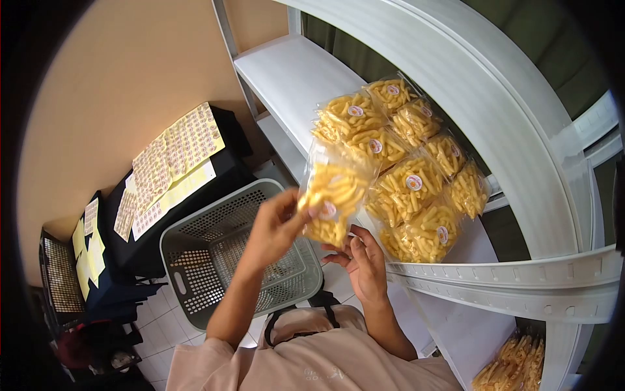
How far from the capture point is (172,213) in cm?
59.0

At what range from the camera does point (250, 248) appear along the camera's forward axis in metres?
0.257

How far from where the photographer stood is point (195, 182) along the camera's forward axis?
2.011 feet

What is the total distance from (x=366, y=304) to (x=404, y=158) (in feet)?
0.905

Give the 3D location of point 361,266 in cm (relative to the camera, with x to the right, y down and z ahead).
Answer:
(5.7, 9.2, 28.9)

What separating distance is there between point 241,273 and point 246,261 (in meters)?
0.023

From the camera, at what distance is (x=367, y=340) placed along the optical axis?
300 mm

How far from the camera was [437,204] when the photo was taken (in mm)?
334

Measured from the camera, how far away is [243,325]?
296 millimetres

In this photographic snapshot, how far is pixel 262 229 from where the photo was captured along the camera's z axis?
0.257 m

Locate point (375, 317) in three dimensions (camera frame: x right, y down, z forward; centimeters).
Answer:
(9.4, 20.0, 31.2)

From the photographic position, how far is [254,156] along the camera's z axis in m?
1.315

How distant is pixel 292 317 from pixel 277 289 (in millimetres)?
395

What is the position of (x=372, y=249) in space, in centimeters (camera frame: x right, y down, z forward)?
(8.2, 7.2, 32.0)

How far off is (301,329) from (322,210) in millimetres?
350

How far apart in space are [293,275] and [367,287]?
2.293 ft

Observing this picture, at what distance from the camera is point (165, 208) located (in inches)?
23.19
